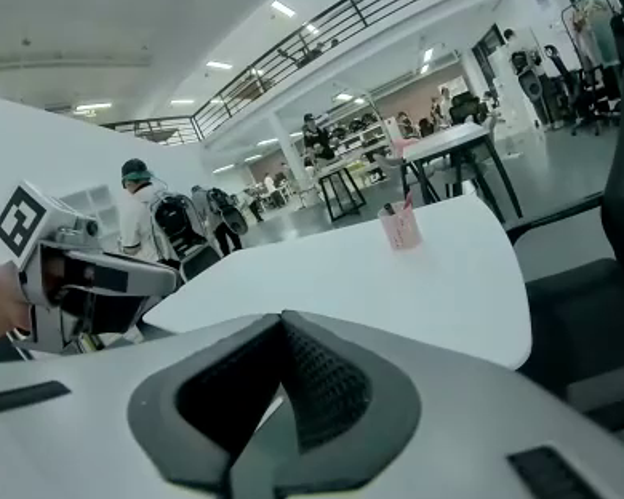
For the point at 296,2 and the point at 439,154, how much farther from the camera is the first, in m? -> around 1.80 meters
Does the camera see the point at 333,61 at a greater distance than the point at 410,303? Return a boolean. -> true
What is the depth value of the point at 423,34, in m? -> around 3.20 meters
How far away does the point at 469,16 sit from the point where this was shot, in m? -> around 2.77 meters
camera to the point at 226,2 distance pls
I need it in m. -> around 3.10 meters
